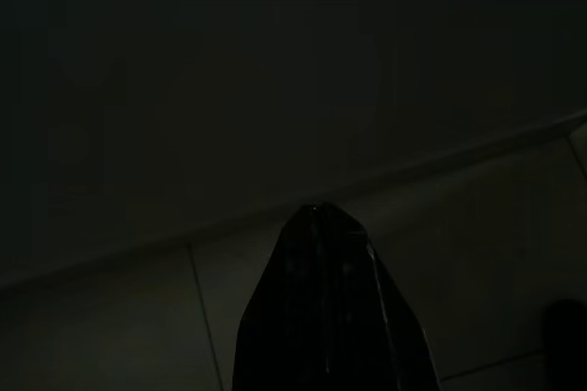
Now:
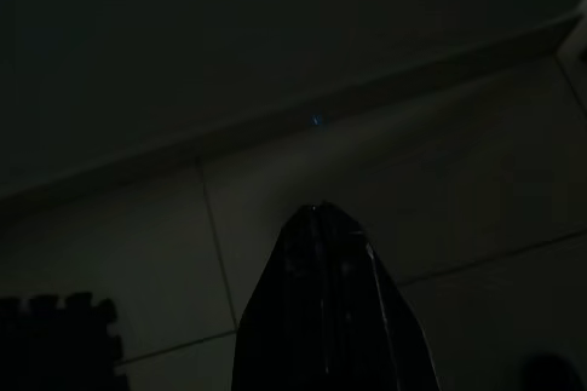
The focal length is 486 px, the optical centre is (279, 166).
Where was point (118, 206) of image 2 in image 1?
[99, 290]
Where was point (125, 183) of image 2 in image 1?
[107, 264]
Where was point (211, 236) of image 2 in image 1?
[205, 328]
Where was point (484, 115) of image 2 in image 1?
[495, 198]
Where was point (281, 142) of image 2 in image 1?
[281, 222]
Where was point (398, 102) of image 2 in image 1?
[405, 179]
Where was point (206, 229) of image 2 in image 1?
[199, 319]
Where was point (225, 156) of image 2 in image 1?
[220, 236]
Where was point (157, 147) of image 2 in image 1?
[147, 234]
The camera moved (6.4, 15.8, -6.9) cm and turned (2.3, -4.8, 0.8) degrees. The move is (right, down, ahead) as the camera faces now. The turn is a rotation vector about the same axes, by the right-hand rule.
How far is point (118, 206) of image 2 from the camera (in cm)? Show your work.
Match in image 1: (99, 290)
Lens distortion: small
Without the rotation = (99, 290) rotated by (-2.3, 4.8, -0.8) degrees = (144, 310)
Shift in y = 310 - 206 = 104 px
Pixels from centre = 310 - 166 = 144 px
Depth = (focal length × move down - pixels from centre × move ahead) / shift = (486 × 15.8 - 144 × (-6.9)) / 104 = (7678.8 - (-993.6)) / 104 = 8672.4 / 104 = 83.4 cm
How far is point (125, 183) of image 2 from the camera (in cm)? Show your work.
Match in image 1: (107, 264)
Lens distortion: small
Without the rotation = (107, 264) rotated by (-2.3, 4.8, -0.8) degrees = (152, 284)
Shift in y = 284 - 183 = 101 px
Pixels from centre = 284 - 166 = 118 px
Depth = (focal length × move down - pixels from centre × move ahead) / shift = (486 × 15.8 - 118 × (-6.9)) / 101 = (7678.8 - (-814.2)) / 101 = 8493 / 101 = 84.1 cm
